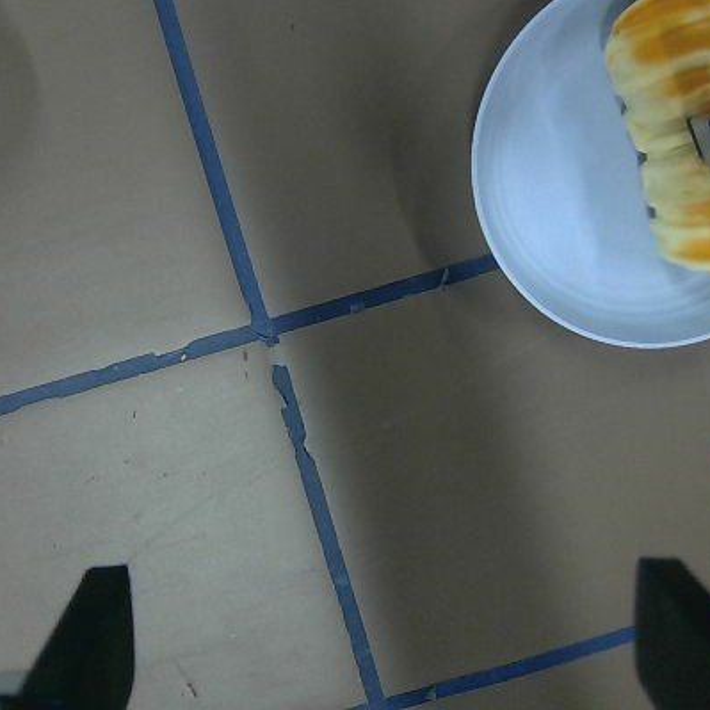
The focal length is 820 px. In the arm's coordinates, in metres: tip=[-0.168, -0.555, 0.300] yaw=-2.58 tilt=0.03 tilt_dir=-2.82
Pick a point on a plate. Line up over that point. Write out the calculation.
Plate: pixel (559, 198)
Where the gripper would land: (320, 327)
Error right in the image ≈ 0.133 m
Error up in the image ≈ 0.071 m
Image right, in the arm's axes = (cos(yaw), sin(yaw)) = (cos(-2.58), sin(-2.58)) = (-0.846, -0.533)
Image up, in the arm's axes = (-sin(yaw), cos(yaw)) = (0.533, -0.846)
Move = error right × image right + error up × image up = 0.133 × (-0.846, -0.533) + 0.071 × (0.533, -0.846) = (-0.075, -0.131) m
Target = tip + move = (-0.168, -0.555) + (-0.075, -0.131) = (-0.243, -0.686) m
Length of the move = √((-0.075)² + (-0.131)²) = 0.151 m
Lined up to begin with (within 0.02 m)? 0.151 ≥ 0.02, so no
